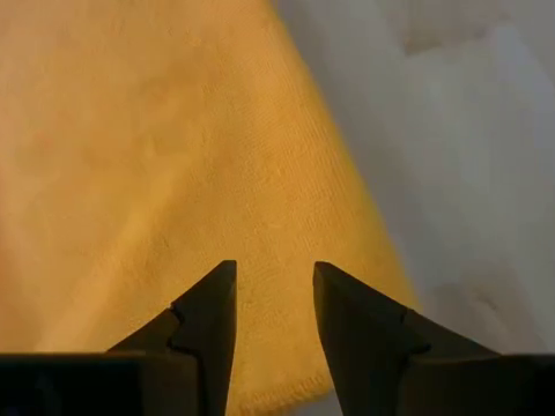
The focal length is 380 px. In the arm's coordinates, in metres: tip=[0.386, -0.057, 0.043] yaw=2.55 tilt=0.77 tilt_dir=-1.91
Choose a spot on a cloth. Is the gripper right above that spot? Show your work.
Cloth: at (272, 268)
Where the gripper would land: (290, 295)
Offset right in the picture: about -0.007 m
Offset up in the picture: about 0.010 m
Picture right, in the arm's axes = (cos(yaw), sin(yaw)) = (cos(2.55), sin(2.55)) = (-0.830, 0.558)
Picture up, in the arm's axes = (-sin(yaw), cos(yaw)) = (-0.558, -0.830)
Move = offset right * picture right + offset up * picture up = -0.007 * (-0.830, 0.558) + 0.010 * (-0.558, -0.830) = (0.000, -0.012) m
New position = tip + move = (0.386, -0.057) + (0.000, -0.012) = (0.386, -0.069) m
Distance to move = sqrt(0.000^2 + (-0.012)^2) = 0.012 m
Lined up (within 0.02 m)? 0.012 < 0.02, so yes
